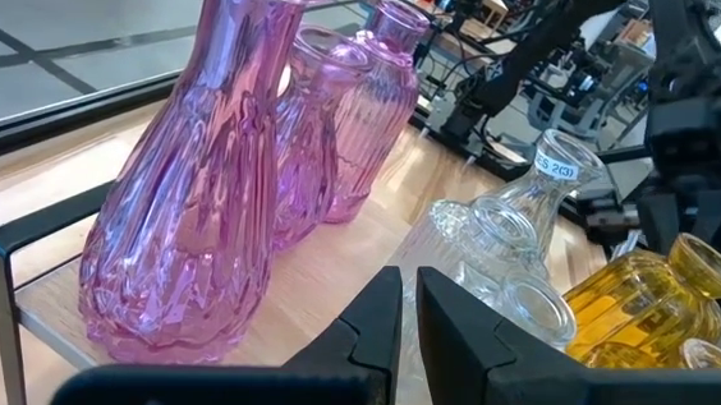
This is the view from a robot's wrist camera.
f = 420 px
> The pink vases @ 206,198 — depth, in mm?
128
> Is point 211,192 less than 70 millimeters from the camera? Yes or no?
No.
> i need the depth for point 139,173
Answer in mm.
128
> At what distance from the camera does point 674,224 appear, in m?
0.307
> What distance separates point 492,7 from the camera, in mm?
2131
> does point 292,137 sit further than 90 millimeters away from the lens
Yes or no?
Yes.
